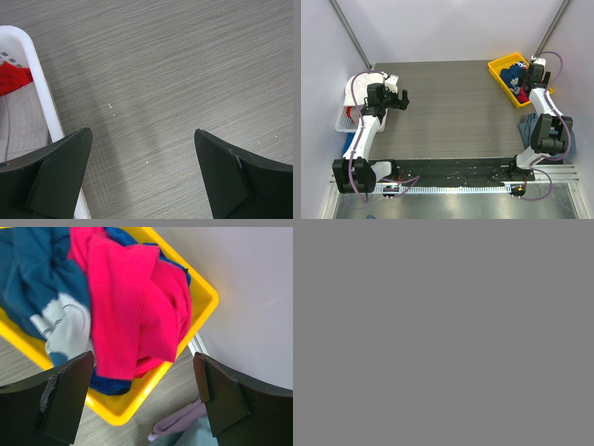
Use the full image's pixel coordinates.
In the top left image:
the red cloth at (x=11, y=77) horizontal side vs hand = Left
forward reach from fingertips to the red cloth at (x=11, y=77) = 0.13m
